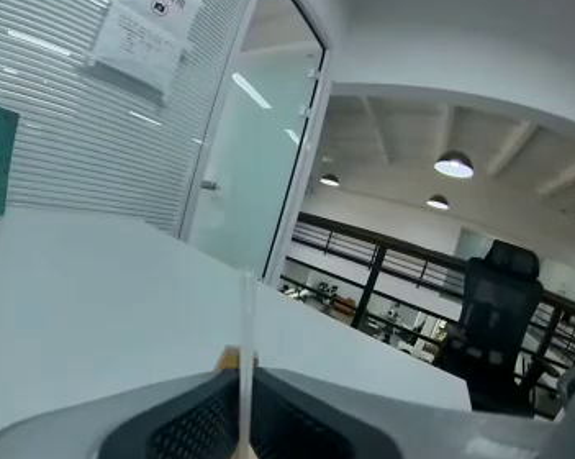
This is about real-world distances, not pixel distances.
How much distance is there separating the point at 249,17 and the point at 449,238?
19.928ft

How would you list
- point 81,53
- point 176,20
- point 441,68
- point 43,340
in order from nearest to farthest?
point 43,340 < point 81,53 < point 176,20 < point 441,68

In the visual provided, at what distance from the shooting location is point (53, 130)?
538 mm

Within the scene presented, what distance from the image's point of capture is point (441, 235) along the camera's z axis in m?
5.541

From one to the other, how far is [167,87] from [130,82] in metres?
0.161

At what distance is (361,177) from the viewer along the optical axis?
20.522 ft

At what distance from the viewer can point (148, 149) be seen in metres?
0.854

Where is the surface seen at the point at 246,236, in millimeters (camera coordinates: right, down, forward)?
(-313, 55, 1877)

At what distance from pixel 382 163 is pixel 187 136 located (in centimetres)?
598.6

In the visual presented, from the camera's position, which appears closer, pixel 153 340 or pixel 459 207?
pixel 153 340

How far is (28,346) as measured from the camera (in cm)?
13.0

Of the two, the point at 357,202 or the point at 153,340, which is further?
the point at 357,202

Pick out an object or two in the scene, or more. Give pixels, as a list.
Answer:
- card (246, 356)

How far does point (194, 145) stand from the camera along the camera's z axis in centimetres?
104.1

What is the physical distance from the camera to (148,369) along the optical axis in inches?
6.90

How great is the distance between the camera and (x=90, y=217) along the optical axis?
63.0cm

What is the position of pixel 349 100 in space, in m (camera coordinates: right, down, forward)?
(1.229, -2.449, 4.499)

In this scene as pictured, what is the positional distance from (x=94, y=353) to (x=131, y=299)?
4.90 inches
